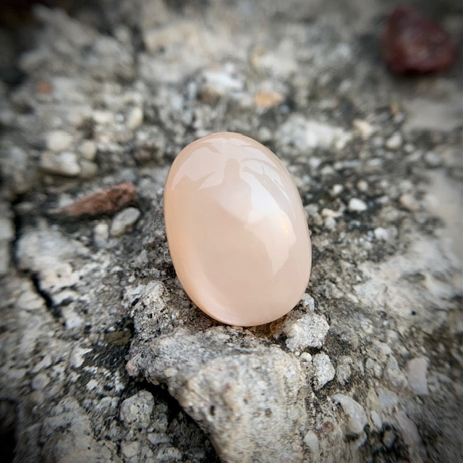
### Would you mind estimating how wide the pale pink gemstone is?
0.5 inches.

### How much distance separates the camera from the pale pink gemstone?
1.9 inches.

### Let me know the length of the pale pink gemstone.
0.7 inches.

### Length of the straight line joining the red stone fragment @ 102,202 and the pale pink gemstone @ 236,230?
0.7 inches.

